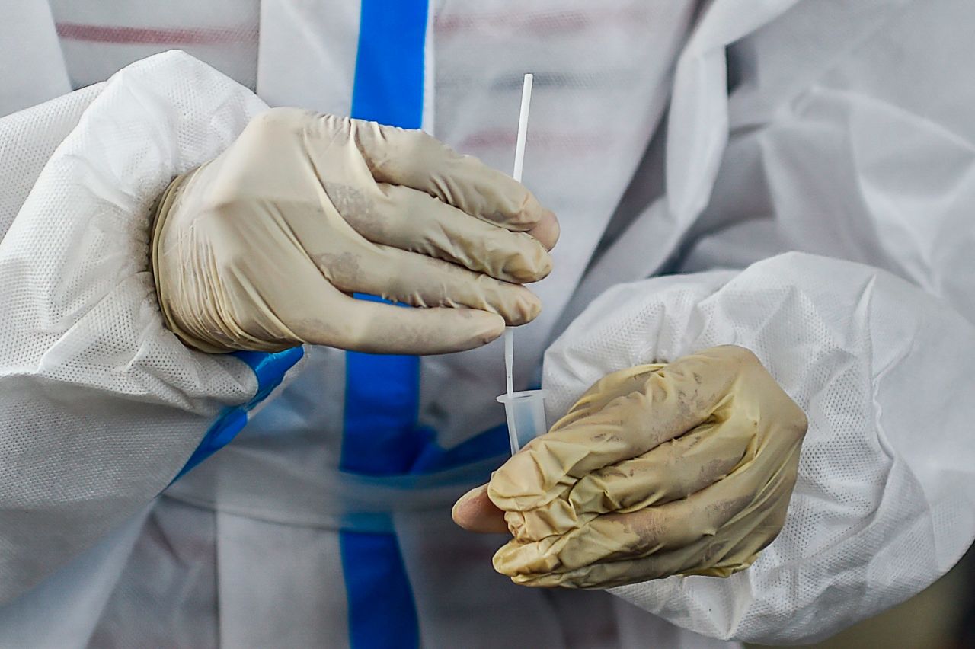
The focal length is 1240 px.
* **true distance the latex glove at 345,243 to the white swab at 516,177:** 79 mm
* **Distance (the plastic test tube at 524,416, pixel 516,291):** 79 mm
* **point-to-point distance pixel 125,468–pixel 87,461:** 17 mm
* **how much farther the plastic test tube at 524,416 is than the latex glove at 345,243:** 79 mm
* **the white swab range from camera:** 526 mm
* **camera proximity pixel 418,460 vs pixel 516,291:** pixel 516,291
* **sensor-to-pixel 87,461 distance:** 560 mm
